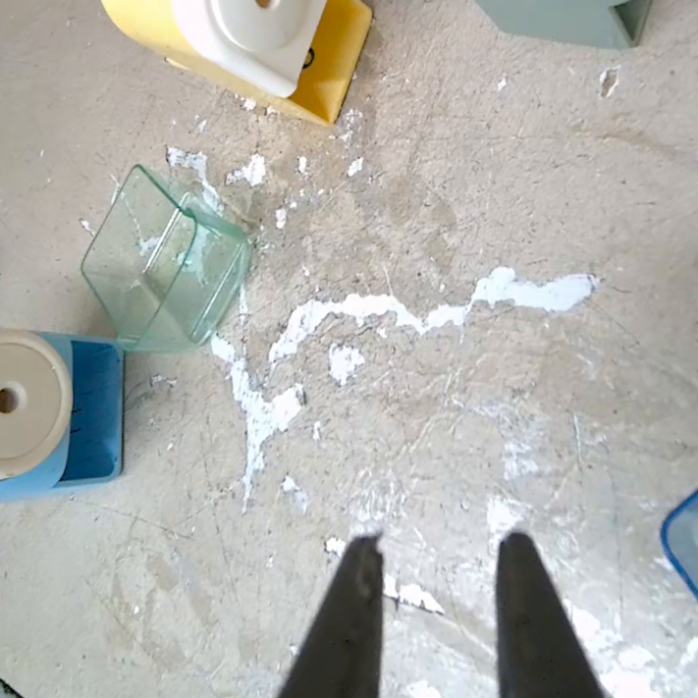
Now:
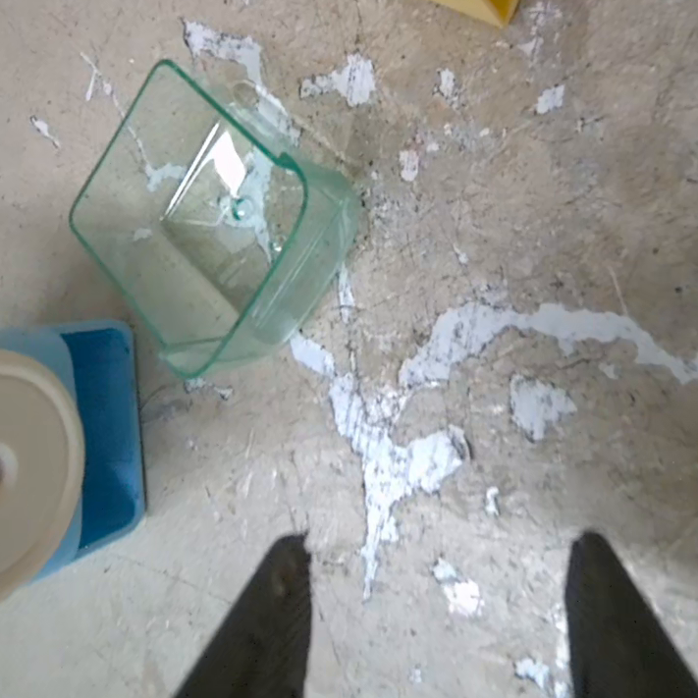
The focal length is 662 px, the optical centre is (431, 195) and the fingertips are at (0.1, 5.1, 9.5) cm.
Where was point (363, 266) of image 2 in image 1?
[253, 286]
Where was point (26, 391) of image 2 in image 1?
[34, 355]
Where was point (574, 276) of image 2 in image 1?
[365, 274]
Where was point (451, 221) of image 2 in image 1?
[301, 250]
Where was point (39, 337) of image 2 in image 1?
[55, 337]
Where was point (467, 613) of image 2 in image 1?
[300, 512]
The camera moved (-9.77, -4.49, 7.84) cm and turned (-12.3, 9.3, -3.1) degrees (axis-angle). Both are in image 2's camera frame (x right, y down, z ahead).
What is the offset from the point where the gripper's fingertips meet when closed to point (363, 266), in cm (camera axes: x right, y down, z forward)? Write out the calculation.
Same point in image 1: (253, 286)
Lens distortion: small
Without the rotation = (253, 286) rotated by (12.3, -9.3, 3.1) degrees = (131, 131)
Disparity in x = 131 − 363 = -232 px
Pixels from centre = 131 − 431 = -300 px
Depth = (focal length × move right − pixels from centre × move ahead) ÷ disparity = (662 × (-9.77) − (-300) × 7.84) ÷ (-232) = (-6467.74 − (-2352)) ÷ (-232) = -4115.74 ÷ (-232) = 17.7 cm
Right of the camera = (x − centre x) × depth ÷ focal length = (363 − 431) × 17.7 ÷ 662 = -1.8 cm
Down from the camera = (y − centre y) × depth ÷ focal length = (266 − 195) × 17.7 ÷ 662 = 1.9 cm
From the fingertips = (right, down, depth) − fingertips = (-1.8, 1.9, 17.7) − (0.1, 5.1, 9.5) = (-1.9, -3.2, 8.2) cm
Is that point where the fingertips would close? no
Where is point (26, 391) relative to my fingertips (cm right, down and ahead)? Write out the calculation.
Same point in image 1: (34, 355)
Lens distortion: small
Without the rotation = (34, 355) rotated by (12.3, -9.3, 3.1) degrees = (-121, 193)
Disparity in y = 193 − 391 = -198 px
Pixels from centre = 193 − 195 = -2 px
Depth = (focal length × move down − pixels from centre × move ahead) ÷ disparity = (662 × (-4.49) − (-2) × 7.84) ÷ (-198) = (-2972.38 − (-15.68)) ÷ (-198) = -2956.7 ÷ (-198) = 14.9 cm
Right of the camera ≈ -9.2 cm
Down from the camera ≈ 4.1 cm
From the fingertips = (right, down, depth) − fingertips = (-9.2, 4.1, 14.9) − (0.1, 5.1, 9.5) = (-9.3, -1.0, 5.4) cm
Is that point where the fingertips would close? no
